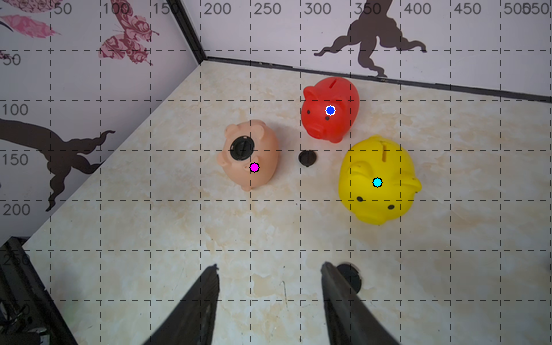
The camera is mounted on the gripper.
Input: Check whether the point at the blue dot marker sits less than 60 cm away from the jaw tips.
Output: Yes.
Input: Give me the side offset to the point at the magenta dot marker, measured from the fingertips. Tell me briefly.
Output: 2.6 cm to the left.
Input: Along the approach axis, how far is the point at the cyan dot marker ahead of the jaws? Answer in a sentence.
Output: The point at the cyan dot marker is 14.7 cm ahead.
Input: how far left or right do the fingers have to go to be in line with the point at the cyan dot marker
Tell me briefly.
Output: 13.5 cm to the right, approximately.
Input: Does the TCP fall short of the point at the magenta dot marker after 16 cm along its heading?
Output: Yes.
